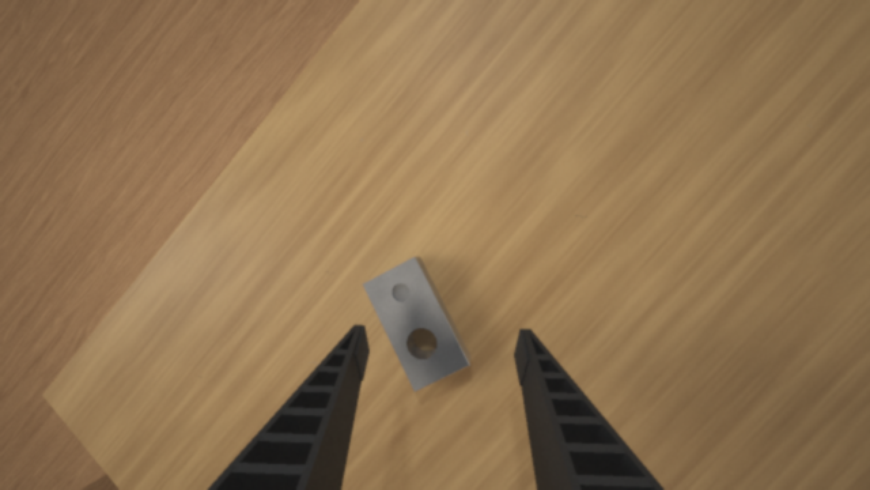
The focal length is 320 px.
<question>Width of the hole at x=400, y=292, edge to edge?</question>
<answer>1.1 cm.</answer>
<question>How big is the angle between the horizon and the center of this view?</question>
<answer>82°.</answer>
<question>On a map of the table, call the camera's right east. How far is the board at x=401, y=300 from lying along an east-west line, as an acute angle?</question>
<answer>63°.</answer>
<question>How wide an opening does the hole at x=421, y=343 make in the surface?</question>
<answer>1.8 cm.</answer>
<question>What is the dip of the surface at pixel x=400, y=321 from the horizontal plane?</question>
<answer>0°.</answer>
